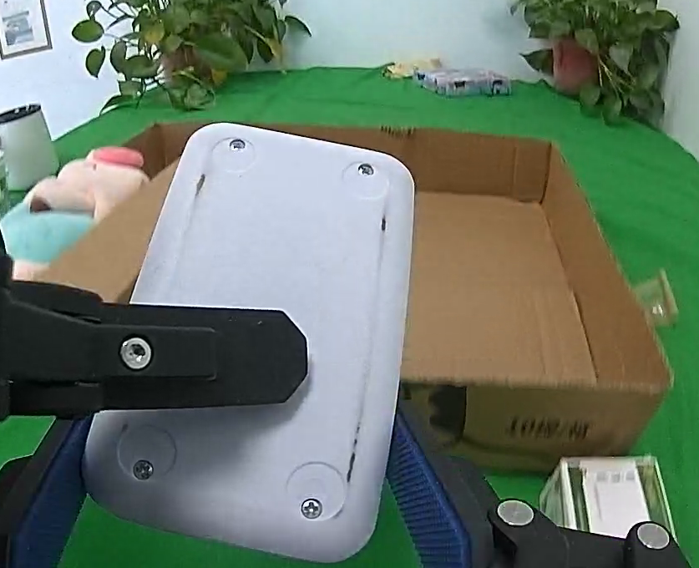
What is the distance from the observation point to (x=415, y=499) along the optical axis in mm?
98

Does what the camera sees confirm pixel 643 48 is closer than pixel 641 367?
No

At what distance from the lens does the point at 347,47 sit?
1.25 metres

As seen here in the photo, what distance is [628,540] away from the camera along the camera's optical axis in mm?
74

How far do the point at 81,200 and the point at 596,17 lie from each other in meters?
1.05

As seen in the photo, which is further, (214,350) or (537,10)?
(537,10)

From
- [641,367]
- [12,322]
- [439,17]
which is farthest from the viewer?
[439,17]

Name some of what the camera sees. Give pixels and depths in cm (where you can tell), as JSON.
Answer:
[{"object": "clear box", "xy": [610, 499]}, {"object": "white mug", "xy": [22, 144], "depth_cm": 58.4}, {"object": "small printed packet", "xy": [460, 82], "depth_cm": 100.3}]

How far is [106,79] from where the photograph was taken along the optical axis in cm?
135.6

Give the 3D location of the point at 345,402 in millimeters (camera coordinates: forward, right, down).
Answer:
(111, 0, 26)

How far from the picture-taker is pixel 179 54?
99.9 centimetres

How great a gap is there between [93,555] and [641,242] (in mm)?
573

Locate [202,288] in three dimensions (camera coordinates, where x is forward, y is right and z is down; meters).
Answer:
(0.116, -0.034, 0.001)

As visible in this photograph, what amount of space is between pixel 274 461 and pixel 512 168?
1.632ft

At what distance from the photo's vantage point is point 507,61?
1.21 metres

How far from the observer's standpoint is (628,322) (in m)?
0.29

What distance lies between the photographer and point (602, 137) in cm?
83.3

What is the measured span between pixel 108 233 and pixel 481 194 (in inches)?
15.66
